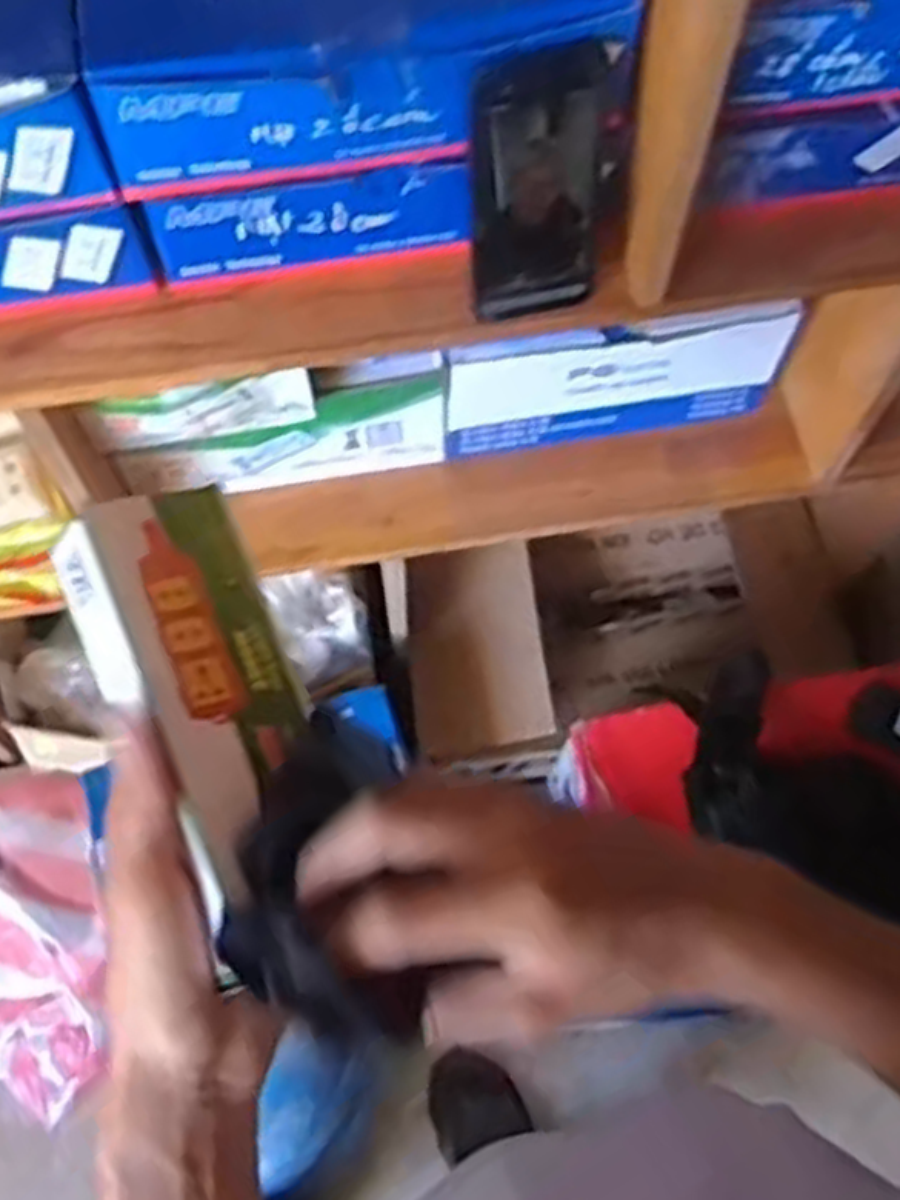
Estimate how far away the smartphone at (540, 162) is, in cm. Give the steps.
Edge pixels: (544, 47), (531, 313)
True span across the view: about 15.0 cm
Apparent span = sqrt((544 - 531)^2 + (313 - 47)^2) = 266 px
Focal length: about 1140 px
Distance = focal length * true span / apparent span = 1140 * 15.0 / 266 = 64.3 cm
